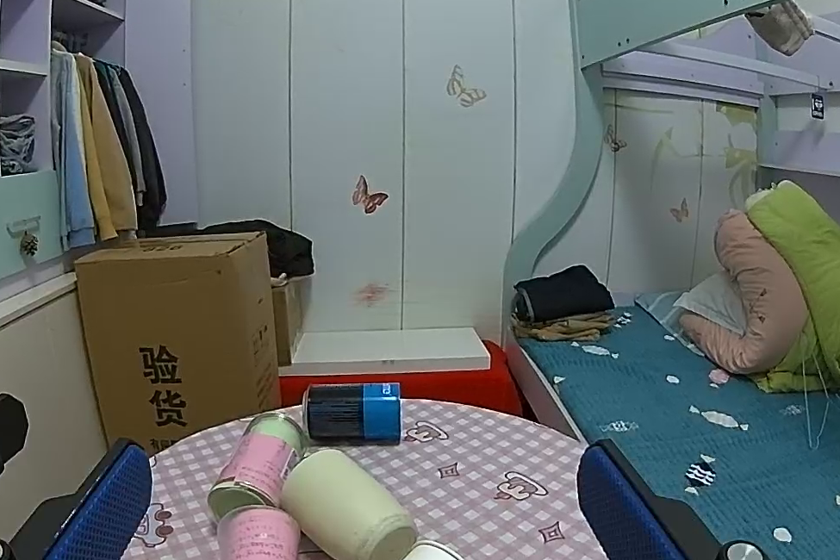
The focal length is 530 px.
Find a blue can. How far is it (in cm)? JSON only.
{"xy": [351, 412], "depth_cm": 58.7}
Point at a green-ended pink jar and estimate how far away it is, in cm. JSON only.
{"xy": [258, 463], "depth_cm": 45.6}
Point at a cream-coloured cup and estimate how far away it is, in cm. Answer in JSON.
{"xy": [349, 510], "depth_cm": 38.7}
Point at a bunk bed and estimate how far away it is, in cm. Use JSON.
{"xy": [748, 424], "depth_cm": 101.2}
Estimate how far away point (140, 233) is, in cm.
165.8
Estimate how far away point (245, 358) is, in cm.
124.1
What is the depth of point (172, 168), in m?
1.75
